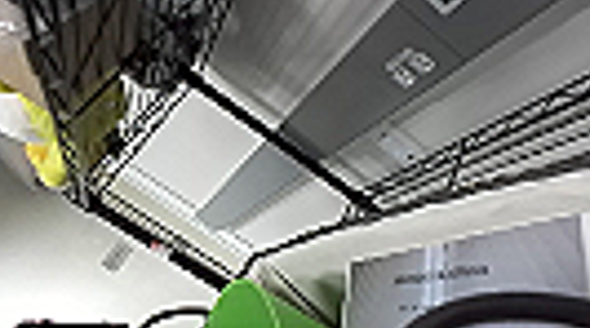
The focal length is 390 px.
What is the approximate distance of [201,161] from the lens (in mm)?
1250

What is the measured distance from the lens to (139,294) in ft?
8.885

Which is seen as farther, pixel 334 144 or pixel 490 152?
pixel 334 144

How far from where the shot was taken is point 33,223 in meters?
2.628

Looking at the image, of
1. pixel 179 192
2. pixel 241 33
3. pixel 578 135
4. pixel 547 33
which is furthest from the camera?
pixel 179 192

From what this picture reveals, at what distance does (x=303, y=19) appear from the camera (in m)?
0.646

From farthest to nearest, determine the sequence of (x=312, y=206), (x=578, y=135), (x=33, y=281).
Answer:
(x=33, y=281) → (x=312, y=206) → (x=578, y=135)

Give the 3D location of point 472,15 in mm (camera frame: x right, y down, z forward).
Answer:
(208, -174, 455)

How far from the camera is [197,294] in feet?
9.270

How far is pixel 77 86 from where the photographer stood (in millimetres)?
389

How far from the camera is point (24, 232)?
2.594 m

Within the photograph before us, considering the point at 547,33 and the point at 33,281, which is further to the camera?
the point at 33,281

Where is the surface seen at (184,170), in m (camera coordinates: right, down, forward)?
(-0.391, 0.024, 1.379)

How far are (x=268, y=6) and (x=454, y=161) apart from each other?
41.6 centimetres

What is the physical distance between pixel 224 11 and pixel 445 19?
1.177ft

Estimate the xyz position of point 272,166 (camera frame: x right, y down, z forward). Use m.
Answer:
(-0.057, 0.006, 1.011)

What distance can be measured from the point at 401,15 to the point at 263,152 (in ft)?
1.824

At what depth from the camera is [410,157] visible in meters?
0.781

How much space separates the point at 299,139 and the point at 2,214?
2629mm

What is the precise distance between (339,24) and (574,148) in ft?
1.324

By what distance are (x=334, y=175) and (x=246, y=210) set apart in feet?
1.556

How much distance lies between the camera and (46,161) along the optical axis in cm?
53.7

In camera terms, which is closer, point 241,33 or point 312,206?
point 241,33
